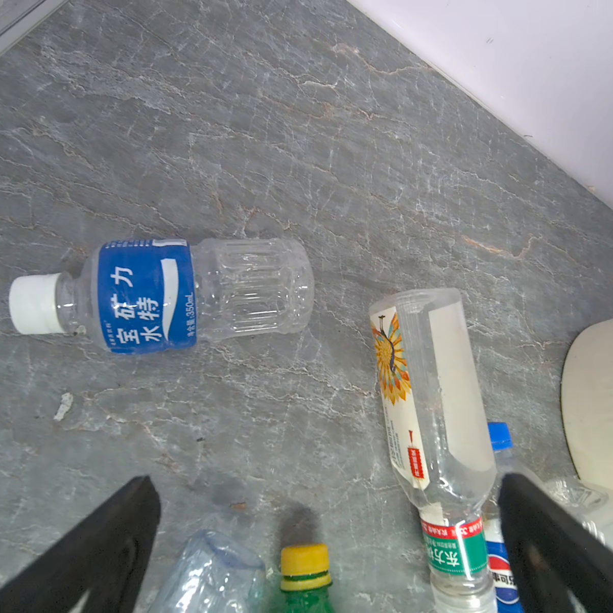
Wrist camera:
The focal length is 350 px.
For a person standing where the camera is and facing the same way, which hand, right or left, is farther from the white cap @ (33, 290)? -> Right
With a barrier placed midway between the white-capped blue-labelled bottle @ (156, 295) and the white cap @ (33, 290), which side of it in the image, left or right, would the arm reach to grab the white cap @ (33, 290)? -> Left
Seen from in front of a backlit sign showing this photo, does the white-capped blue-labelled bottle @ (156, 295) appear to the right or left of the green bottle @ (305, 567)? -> Left
